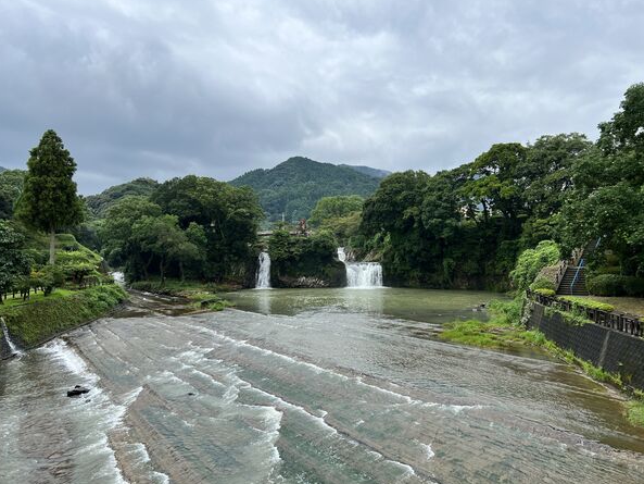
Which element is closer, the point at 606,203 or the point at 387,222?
the point at 606,203

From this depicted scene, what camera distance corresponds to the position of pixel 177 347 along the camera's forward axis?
65.7 feet

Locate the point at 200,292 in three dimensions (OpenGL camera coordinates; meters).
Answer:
(-12.65, -5.20, -45.68)

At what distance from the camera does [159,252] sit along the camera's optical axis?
49.5m

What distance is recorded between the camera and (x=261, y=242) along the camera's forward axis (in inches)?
2462

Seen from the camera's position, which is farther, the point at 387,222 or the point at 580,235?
the point at 387,222

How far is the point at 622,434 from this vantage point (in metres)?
9.55

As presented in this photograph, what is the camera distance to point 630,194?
1572 centimetres

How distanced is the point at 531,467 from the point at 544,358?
30.2 feet

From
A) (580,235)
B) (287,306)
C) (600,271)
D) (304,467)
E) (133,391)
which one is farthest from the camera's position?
(287,306)

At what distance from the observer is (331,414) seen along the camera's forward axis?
1118 centimetres

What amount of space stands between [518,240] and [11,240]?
43.2 meters

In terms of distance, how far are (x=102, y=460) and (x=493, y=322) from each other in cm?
2071

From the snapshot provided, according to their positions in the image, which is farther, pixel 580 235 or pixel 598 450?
pixel 580 235

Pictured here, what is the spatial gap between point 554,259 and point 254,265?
38.6 meters

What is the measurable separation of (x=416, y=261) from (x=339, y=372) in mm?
40023

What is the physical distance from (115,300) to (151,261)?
2179 cm

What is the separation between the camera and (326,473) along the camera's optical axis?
831cm

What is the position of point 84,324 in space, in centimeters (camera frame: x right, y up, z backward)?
(-1450, -503, -2681)

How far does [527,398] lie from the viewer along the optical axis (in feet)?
39.3

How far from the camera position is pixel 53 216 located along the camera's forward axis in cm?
3044

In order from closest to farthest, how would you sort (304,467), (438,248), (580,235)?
(304,467)
(580,235)
(438,248)

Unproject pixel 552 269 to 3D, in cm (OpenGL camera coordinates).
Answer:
(1377, -163, -2622)
